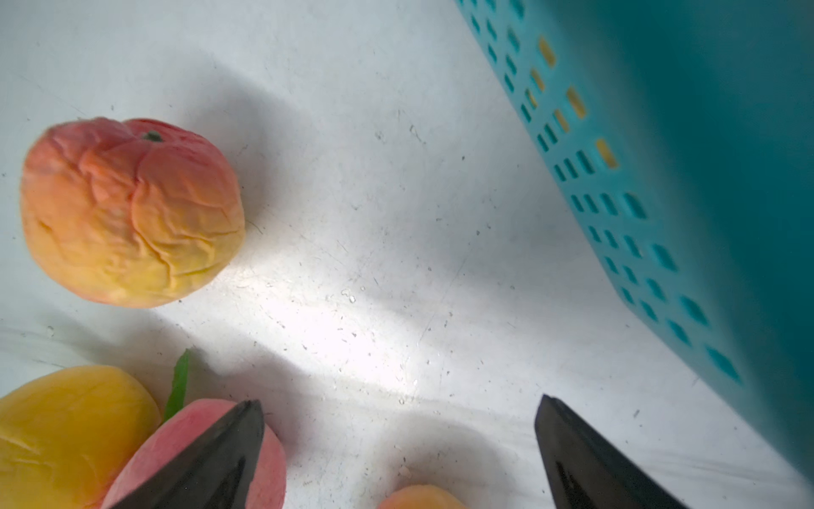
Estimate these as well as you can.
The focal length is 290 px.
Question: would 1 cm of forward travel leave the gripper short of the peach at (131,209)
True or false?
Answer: true

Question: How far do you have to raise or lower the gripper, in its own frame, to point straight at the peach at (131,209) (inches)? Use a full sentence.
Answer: The TCP, moving up or down in gripper coordinates to center on the peach at (131,209), needs to go 2.3 in up.

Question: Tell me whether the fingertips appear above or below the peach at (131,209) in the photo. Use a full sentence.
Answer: The fingertips appear below the peach at (131,209) in the photo.

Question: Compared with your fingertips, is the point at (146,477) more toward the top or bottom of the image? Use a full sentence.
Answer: The point at (146,477) is closer to the bottom edge than the fingertips.

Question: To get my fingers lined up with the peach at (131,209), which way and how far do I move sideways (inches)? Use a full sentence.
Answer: The lateral shift required before the jaws line up with the peach at (131,209) is 3.4 in to the left.

